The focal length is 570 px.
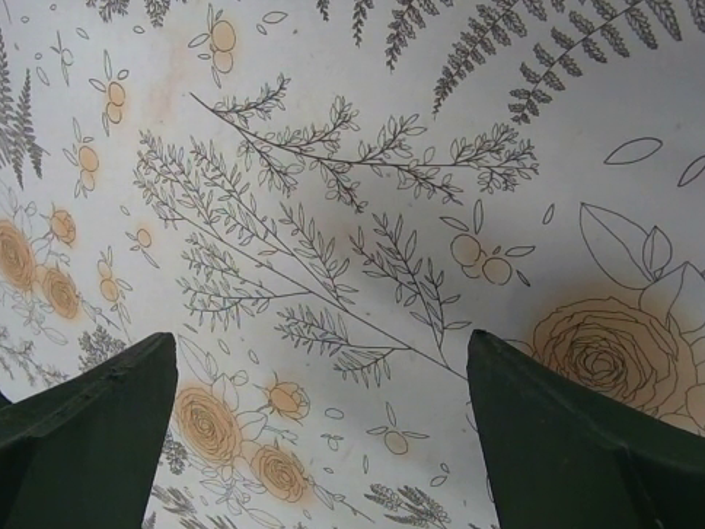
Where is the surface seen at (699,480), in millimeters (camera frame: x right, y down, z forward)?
(35, 22, 58)

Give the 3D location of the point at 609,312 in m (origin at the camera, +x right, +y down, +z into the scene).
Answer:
(0.066, 0.013, 0.151)

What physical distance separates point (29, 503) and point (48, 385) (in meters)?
0.283

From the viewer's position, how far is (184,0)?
0.190 metres

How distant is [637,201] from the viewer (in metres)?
0.140

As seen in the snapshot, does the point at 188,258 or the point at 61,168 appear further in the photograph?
the point at 61,168

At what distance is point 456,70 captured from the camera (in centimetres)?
15.2

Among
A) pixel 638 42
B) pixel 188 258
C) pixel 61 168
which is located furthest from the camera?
pixel 61 168

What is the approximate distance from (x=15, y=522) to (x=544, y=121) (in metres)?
0.136

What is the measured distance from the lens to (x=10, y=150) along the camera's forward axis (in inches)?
10.63

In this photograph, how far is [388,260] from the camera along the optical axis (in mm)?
180

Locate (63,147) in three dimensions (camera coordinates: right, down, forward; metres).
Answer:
(-0.128, -0.052, 0.248)

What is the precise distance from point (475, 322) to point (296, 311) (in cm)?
6.6

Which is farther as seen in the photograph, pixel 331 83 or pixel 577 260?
pixel 331 83

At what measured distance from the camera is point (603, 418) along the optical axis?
0.294 feet

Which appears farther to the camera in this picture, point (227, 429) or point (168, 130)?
point (227, 429)

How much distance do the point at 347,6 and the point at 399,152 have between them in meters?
0.043

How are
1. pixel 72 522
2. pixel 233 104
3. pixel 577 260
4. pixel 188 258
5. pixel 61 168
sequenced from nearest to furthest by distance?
1. pixel 72 522
2. pixel 577 260
3. pixel 233 104
4. pixel 188 258
5. pixel 61 168

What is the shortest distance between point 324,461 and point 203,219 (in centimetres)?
10.5

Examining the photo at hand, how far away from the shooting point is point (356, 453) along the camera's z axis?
8.34 inches

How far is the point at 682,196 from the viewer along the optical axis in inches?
5.29

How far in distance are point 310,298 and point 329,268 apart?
0.015 meters

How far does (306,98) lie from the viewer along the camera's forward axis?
17.8cm
